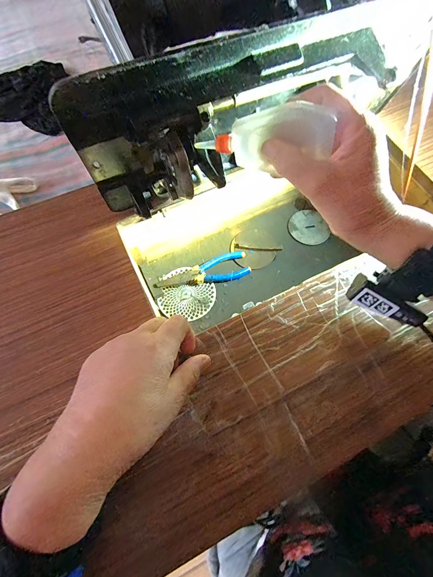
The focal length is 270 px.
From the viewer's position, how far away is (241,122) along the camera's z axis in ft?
0.770

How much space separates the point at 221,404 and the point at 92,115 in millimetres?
274

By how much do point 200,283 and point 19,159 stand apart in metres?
0.442

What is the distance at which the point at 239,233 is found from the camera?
1.929 ft

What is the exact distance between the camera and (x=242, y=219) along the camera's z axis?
59.6 cm

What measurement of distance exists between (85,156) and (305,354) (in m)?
0.297

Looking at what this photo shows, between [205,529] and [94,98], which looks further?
[205,529]

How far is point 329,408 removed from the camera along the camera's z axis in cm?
27.3

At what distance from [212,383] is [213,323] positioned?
22.5 centimetres

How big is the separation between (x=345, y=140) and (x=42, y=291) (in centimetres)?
34.5

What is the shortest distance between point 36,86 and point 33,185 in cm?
26.9

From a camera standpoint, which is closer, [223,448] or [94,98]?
[94,98]

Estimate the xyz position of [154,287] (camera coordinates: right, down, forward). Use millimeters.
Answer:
(-120, -2, 526)

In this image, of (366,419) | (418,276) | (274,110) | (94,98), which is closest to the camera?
(94,98)

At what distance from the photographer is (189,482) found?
25.1 centimetres

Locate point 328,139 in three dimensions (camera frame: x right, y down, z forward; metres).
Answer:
(0.091, -0.120, 0.219)

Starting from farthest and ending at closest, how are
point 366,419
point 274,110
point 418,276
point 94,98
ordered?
1. point 366,419
2. point 418,276
3. point 274,110
4. point 94,98

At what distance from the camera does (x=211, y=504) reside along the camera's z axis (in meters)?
0.252

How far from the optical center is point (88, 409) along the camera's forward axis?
0.626 ft

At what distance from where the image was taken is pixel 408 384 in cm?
28.3

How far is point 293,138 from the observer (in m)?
0.230

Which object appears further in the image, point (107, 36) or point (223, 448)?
point (107, 36)

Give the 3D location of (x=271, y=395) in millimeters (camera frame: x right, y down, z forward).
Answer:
(56, 108, 274)
